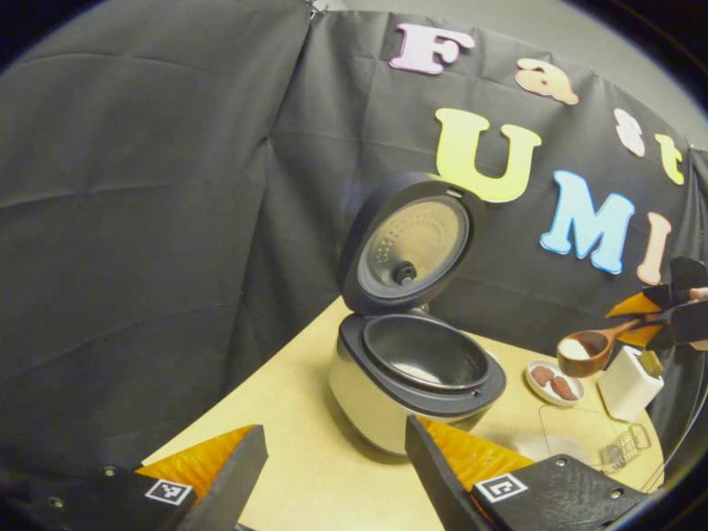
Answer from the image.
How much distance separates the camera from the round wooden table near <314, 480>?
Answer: around 0.288 m
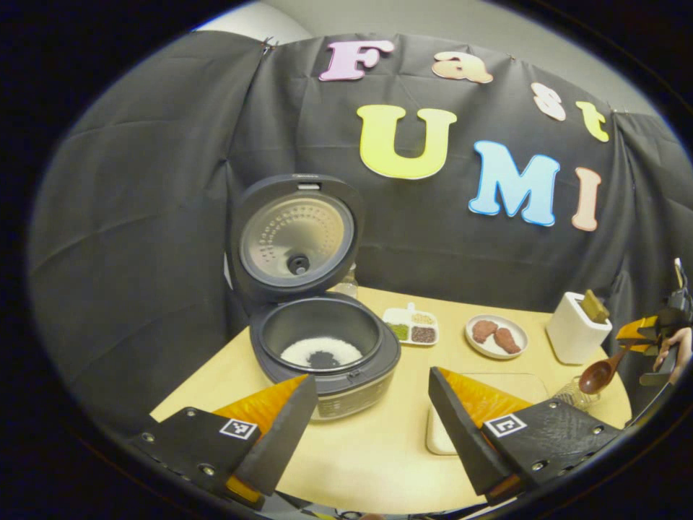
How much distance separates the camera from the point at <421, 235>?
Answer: around 0.806 m
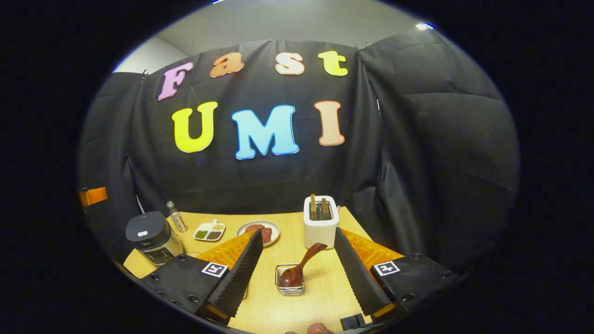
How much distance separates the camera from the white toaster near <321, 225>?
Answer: around 0.464 m
